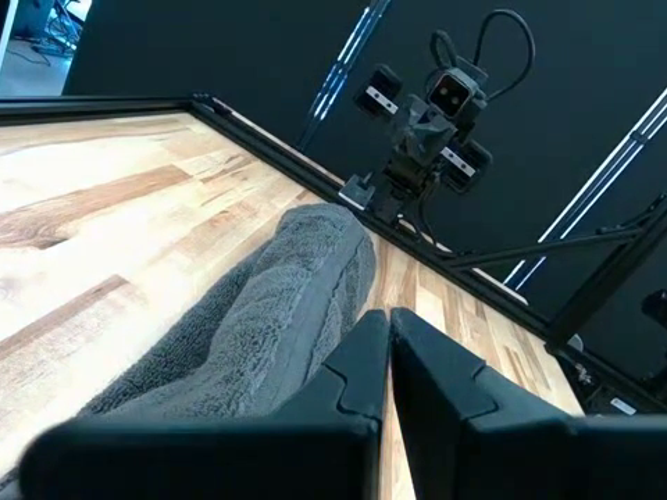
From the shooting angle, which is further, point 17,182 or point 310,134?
point 310,134

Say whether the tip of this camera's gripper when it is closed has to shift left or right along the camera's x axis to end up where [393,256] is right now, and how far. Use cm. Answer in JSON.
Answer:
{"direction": "right", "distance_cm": 8.7}

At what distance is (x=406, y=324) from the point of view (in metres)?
0.094

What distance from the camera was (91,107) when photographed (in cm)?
56.9

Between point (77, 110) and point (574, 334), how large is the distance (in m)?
0.846

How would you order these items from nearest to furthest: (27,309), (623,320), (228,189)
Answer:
(27,309)
(228,189)
(623,320)

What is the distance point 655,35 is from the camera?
1311 mm

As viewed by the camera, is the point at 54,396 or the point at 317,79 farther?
the point at 317,79

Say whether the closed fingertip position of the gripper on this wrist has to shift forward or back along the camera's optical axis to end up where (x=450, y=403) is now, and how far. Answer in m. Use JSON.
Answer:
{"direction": "back", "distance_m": 0.046}

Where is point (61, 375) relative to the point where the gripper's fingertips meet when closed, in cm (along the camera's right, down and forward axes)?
(-16.4, 4.9, 14.3)

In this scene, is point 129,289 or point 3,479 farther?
point 129,289

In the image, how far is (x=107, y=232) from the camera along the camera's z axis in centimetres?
39.0

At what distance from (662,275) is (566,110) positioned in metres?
0.627

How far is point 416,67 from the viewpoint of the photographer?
1.468 metres

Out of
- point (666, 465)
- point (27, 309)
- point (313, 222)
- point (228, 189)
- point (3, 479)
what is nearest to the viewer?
point (666, 465)

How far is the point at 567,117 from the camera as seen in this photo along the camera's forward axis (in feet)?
4.639

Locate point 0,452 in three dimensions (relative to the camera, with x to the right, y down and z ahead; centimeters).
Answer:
(-14.7, 9.0, 20.3)

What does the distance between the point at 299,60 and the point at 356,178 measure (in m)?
0.802

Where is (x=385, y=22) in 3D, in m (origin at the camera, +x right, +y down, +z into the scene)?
(0.171, -0.737, 1.454)

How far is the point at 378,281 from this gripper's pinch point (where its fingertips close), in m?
0.517

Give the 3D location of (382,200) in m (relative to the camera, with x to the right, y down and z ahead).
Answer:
(0.088, -0.087, 0.791)

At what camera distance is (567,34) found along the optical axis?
1359 mm

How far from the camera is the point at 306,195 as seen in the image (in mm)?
780

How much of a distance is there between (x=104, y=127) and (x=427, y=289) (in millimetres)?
506

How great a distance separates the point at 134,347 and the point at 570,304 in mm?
747

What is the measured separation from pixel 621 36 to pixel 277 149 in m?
1.181

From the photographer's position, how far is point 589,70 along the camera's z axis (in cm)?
137.0
